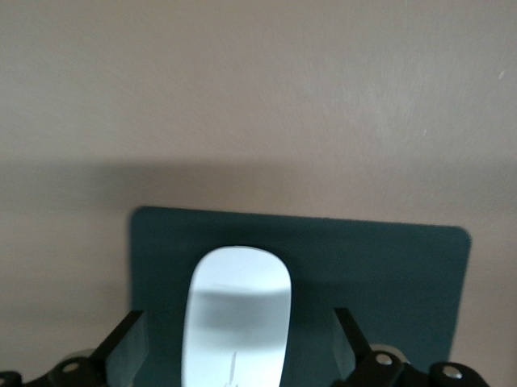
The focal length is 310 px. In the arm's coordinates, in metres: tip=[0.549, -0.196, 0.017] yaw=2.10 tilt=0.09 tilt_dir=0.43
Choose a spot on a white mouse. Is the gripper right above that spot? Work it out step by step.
White mouse: pixel (237, 316)
Going straight down, the gripper lands at: (243, 301)
Gap right in the picture ≈ -0.003 m
Gap up in the picture ≈ -0.009 m
Picture right, in the arm's axes = (cos(yaw), sin(yaw)) = (cos(2.10), sin(2.10)) = (-0.505, 0.863)
Picture up, in the arm's axes = (-sin(yaw), cos(yaw)) = (-0.863, -0.505)
Move = gap right × picture right + gap up × picture up = -0.003 × (-0.505, 0.863) + (-0.009) × (-0.863, -0.505) = (0.009, 0.002) m
New position = tip + move = (0.549, -0.196) + (0.009, 0.002) = (0.558, -0.194) m
Length of the move = √(0.009² + 0.002²) = 0.009 m
Lined up (within 0.02 m)? 0.009 < 0.02, so yes
